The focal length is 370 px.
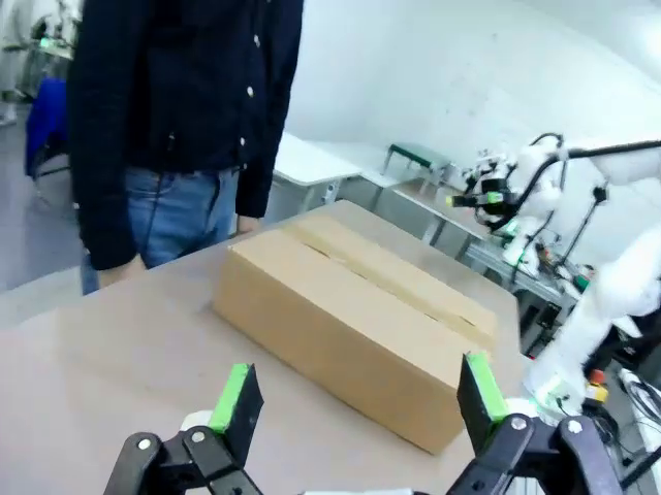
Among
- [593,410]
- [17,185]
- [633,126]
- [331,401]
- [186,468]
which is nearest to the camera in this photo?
[186,468]

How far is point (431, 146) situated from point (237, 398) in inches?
135.37

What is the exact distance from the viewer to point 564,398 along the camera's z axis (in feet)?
2.546

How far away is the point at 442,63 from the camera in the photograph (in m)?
2.973

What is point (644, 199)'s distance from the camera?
2617 mm

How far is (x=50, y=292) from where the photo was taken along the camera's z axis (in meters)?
1.340

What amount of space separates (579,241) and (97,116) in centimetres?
367.4

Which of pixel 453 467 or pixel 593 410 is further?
pixel 593 410

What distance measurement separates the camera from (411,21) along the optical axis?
2905 millimetres

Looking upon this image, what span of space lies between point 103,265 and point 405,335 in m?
0.423

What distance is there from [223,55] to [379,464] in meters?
0.567

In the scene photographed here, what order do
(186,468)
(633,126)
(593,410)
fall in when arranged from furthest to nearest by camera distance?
(633,126)
(593,410)
(186,468)

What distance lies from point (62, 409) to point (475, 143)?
3.424 metres

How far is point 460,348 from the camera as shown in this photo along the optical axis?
44.7cm

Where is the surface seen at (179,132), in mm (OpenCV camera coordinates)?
(-218, -174, 491)

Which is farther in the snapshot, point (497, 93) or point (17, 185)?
point (497, 93)

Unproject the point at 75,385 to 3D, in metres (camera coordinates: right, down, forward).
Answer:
(-0.259, 0.135, 0.303)

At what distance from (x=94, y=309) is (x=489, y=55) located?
3.484 m

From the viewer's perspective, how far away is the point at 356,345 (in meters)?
0.400

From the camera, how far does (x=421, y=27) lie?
2.904m

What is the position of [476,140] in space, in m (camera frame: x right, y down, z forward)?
(1.309, -1.010, 3.092)

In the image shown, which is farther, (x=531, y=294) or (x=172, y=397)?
(x=531, y=294)

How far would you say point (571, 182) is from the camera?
2.775 meters
